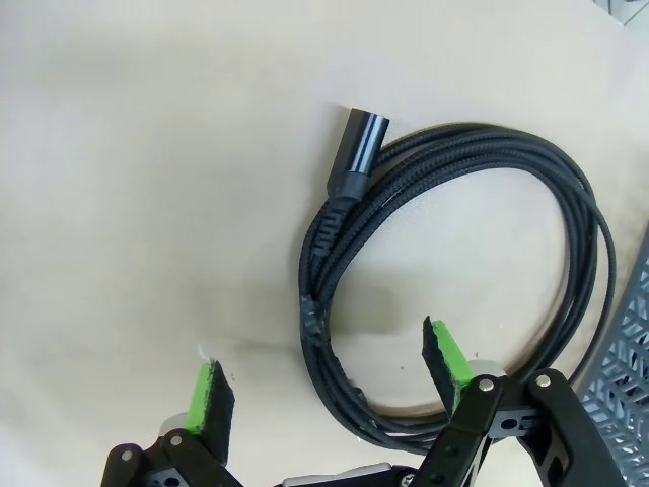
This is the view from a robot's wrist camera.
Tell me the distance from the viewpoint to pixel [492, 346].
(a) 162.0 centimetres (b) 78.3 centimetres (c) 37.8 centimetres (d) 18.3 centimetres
d

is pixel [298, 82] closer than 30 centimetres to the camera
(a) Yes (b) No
a

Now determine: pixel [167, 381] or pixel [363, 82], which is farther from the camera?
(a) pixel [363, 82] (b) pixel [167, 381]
b

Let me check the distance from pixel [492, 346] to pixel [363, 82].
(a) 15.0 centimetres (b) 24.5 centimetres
a

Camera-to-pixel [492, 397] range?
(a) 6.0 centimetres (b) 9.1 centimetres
b

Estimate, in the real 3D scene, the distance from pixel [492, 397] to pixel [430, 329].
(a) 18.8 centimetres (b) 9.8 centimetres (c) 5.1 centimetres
c

